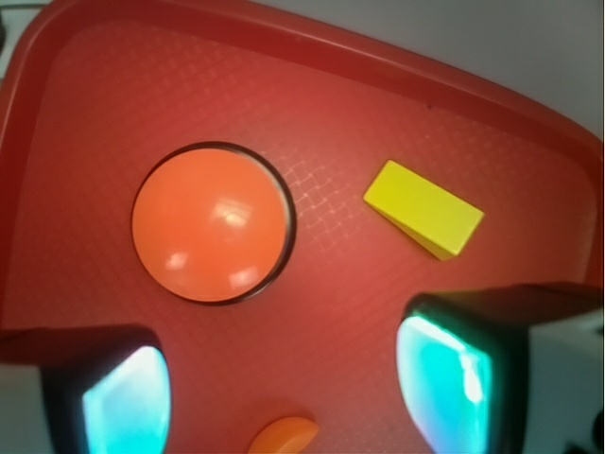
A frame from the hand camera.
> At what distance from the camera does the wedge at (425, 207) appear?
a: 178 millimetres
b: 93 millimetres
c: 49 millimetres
a
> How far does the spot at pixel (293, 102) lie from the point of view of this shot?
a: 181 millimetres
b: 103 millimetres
a
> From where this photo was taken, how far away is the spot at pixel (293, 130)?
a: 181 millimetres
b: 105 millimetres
a
